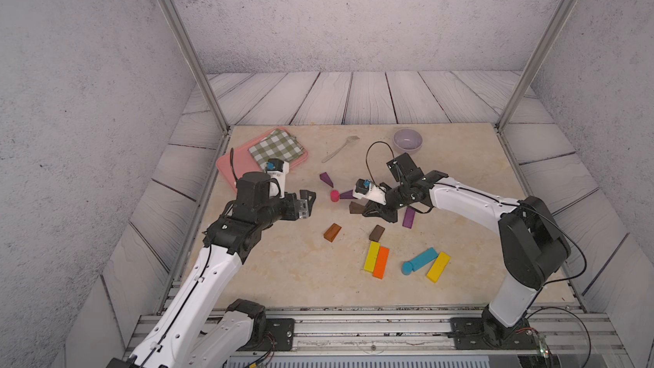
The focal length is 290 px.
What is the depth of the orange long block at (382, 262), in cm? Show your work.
True span ~ 9.0 cm
Edge pixels: (377, 277), (386, 247)
Span in the image = sqrt((386 - 377)**2 + (277 - 247)**2) = 31 px
Depth = focal length * true span / span in the image = 290 * 9.0 / 31 = 84.2 cm
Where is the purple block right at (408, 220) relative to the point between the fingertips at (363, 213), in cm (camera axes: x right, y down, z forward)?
15.2, 4.2, 8.7
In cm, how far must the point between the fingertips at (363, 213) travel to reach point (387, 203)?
11.0
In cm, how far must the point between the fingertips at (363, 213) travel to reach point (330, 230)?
13.4
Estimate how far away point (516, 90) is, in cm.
112.4
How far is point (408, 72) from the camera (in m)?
1.086
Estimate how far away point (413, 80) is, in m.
1.114
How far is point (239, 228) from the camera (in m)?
0.537
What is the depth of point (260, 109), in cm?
121.4
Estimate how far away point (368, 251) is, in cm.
88.0
